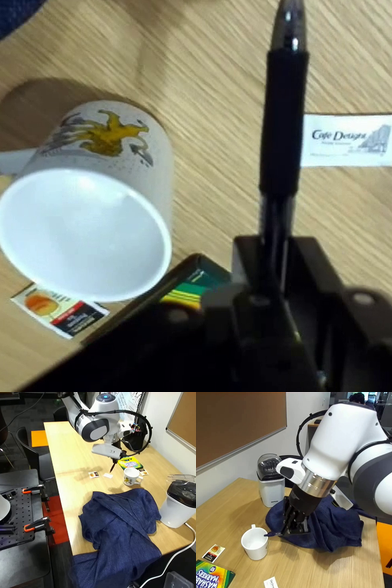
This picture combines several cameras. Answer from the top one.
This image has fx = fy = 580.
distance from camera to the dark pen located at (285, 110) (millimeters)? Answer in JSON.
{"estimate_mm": 155}

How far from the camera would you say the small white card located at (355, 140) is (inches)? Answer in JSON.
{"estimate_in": 13.7}

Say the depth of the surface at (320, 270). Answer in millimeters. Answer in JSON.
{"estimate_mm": 147}

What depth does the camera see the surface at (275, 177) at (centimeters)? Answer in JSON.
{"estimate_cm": 16.1}

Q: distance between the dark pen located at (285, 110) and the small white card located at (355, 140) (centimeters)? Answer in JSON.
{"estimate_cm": 20.5}

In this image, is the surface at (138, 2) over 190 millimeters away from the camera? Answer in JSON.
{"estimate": true}

